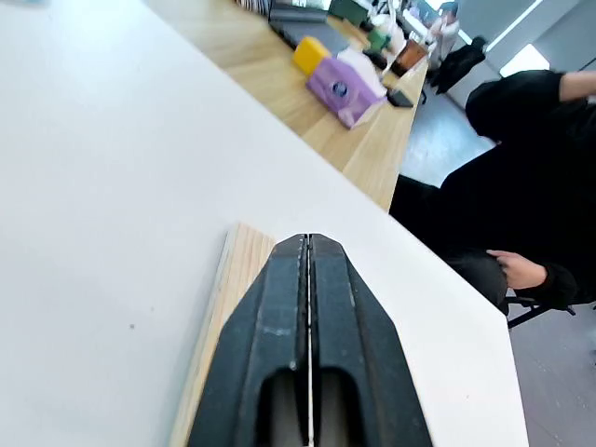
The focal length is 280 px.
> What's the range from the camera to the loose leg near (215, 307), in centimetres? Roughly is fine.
18 cm
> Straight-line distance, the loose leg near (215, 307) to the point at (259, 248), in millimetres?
63 mm
